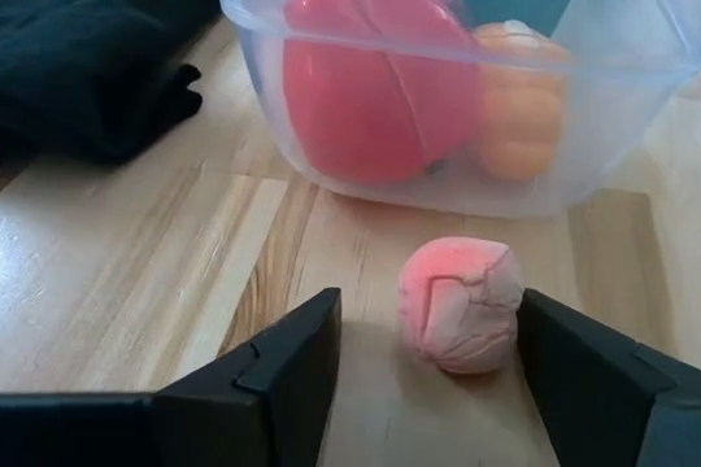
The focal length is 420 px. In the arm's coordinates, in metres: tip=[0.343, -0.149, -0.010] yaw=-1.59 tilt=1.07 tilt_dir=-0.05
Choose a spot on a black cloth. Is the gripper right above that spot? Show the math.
Black cloth: pixel (85, 95)
Going straight down, the gripper lands at: (436, 310)
Offset right in the image ≈ -0.107 m
Offset up in the image ≈ 0.058 m
Image right, in the arm's axes = (cos(yaw), sin(yaw)) = (cos(-1.59), sin(-1.59)) = (-0.019, -1.000)
Image up, in the arm's axes = (-sin(yaw), cos(yaw)) = (1.000, -0.019)
Move = offset right × image right + offset up × image up = -0.107 × (-0.019, -1.000) + 0.058 × (1.000, -0.019) = (0.060, 0.106) m
Goal = tip + move = (0.343, -0.149) + (0.060, 0.106) = (0.403, -0.043) m
Distance to move = √(0.060² + 0.106²) = 0.122 m
Lined up (within 0.02 m)? 0.122 ≥ 0.02, so no
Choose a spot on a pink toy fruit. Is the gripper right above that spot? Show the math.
Pink toy fruit: pixel (462, 289)
Going straight down, the gripper lands at: (436, 310)
Offset right in the image ≈ 0.003 m
Offset up in the image ≈ -0.008 m (measured in the arm's xy plane; from this camera angle, the point appears above the landing spot)
Image right, in the arm's axes = (cos(yaw), sin(yaw)) = (cos(-1.59), sin(-1.59)) = (-0.019, -1.000)
Image up, in the arm's axes = (-sin(yaw), cos(yaw)) = (1.000, -0.019)
Move = offset right × image right + offset up × image up = 0.003 × (-0.019, -1.000) + (-0.008) × (1.000, -0.019) = (-0.008, -0.003) m
Goal = tip + move = (0.343, -0.149) + (-0.008, -0.003) = (0.335, -0.152) m
Distance to move = √((-0.008)² + (-0.003)²) = 0.009 m
Lined up (within 0.02 m)? 0.009 < 0.02, so yes
